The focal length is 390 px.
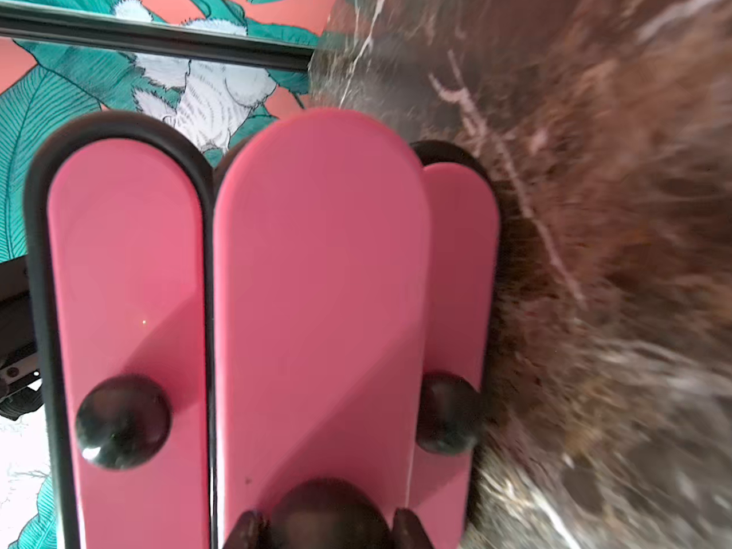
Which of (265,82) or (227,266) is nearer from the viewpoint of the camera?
(227,266)

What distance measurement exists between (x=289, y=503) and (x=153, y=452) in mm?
66

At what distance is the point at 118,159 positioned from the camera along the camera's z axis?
0.407 ft

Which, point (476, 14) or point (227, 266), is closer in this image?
point (227, 266)

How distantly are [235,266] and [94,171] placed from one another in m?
0.078

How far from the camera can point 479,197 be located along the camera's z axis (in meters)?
0.160

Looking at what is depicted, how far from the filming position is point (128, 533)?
0.442ft

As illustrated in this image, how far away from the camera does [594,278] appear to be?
135 mm

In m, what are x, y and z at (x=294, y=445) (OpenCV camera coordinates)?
(-0.018, 0.041, 0.094)

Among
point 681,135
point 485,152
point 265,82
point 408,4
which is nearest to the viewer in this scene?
point 681,135

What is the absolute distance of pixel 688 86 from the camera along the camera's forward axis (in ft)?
0.371

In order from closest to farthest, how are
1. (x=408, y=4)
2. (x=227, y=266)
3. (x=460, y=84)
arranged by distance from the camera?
(x=227, y=266)
(x=460, y=84)
(x=408, y=4)

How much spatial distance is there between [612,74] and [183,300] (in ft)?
0.511

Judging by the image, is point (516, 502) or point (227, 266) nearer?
point (227, 266)

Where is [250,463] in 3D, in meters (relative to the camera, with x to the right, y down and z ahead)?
(-0.030, 0.045, 0.092)

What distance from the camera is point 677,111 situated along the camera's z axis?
0.378ft

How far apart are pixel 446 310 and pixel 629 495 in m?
0.078

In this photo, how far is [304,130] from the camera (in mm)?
86

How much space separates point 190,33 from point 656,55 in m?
0.693

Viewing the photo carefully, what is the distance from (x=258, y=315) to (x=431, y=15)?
229 millimetres

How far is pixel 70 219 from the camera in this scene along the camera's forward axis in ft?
0.399

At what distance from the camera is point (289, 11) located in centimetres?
57.1

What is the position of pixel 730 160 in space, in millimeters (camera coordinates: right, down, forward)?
(84, -24, 103)
